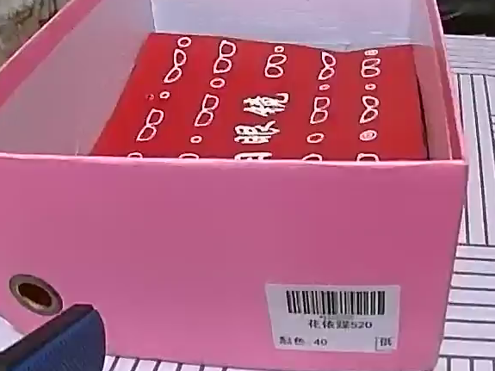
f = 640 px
<question>Estimate the physical length of the white label @ (317,319) from the picture. Measure in inches. Roughly is fine. Tell me briefly.</question>
<answer>Around 2 inches, longest side.</answer>
<question>how far apart the pink box @ (188,253) and the white label @ (317,319)
Measure in inches. Roughly is fine. Tell me briefly.</question>
<answer>It's about 2 inches.</answer>
<question>How much distance separates the camera from the pink box @ (188,253)? Measure in inches. Roughly is fine. Tell me briefly.</question>
<answer>I'd estimate 9 inches.</answer>
